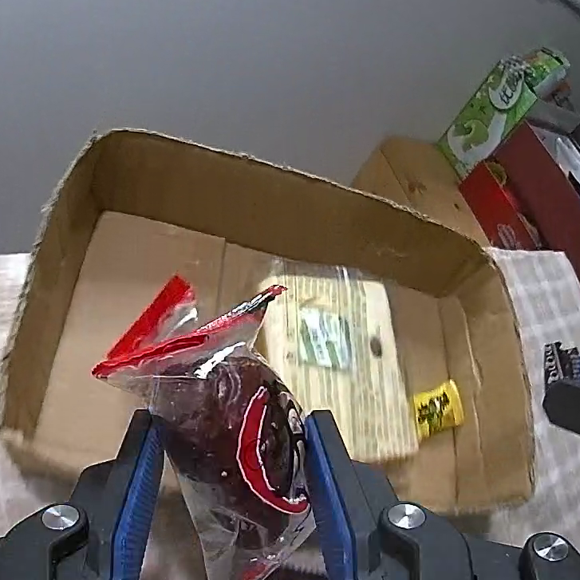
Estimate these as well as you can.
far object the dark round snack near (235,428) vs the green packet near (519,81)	green packet
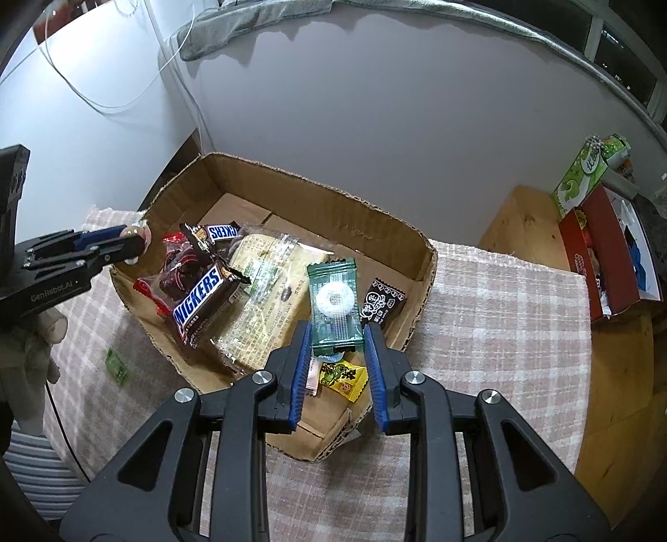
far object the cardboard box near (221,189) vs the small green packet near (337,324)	cardboard box
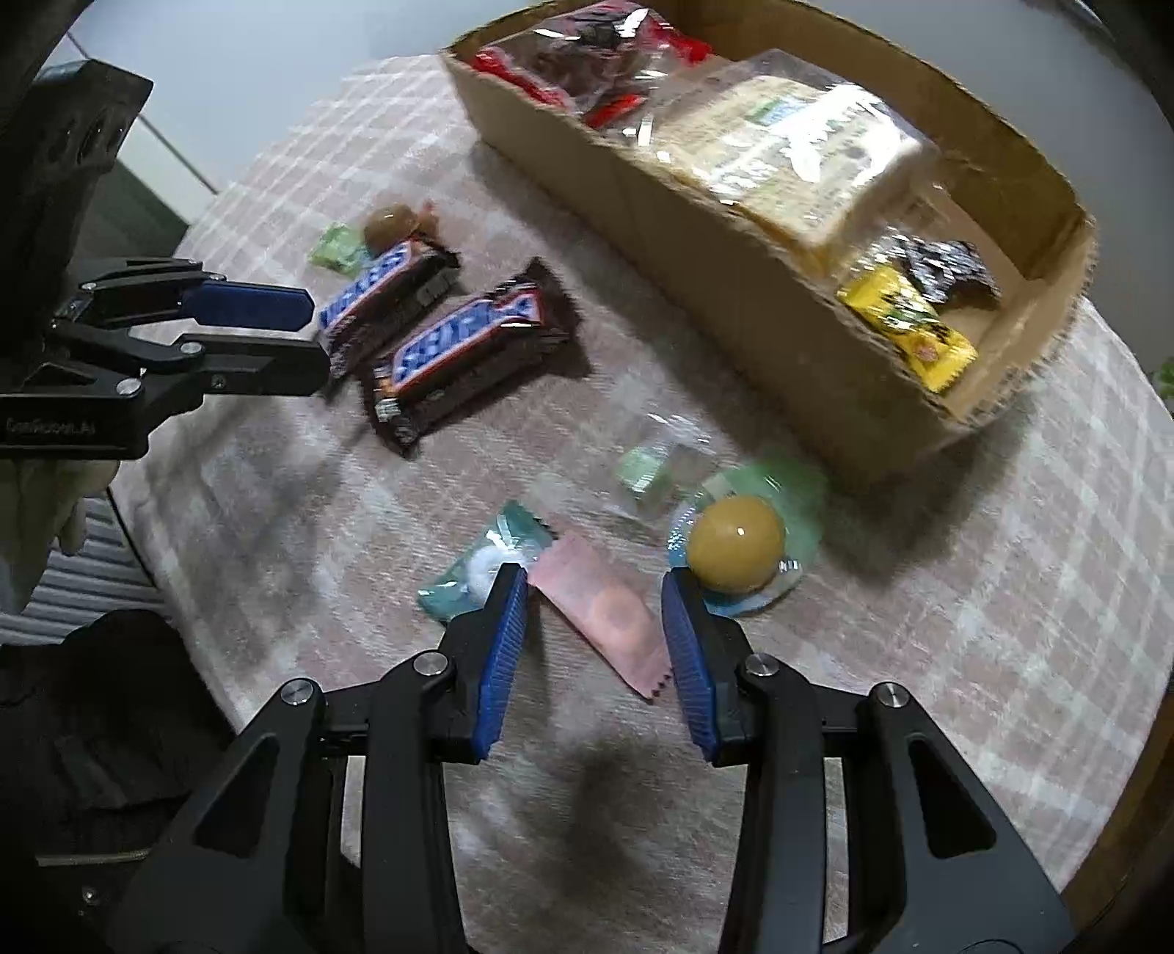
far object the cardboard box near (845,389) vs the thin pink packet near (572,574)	thin pink packet
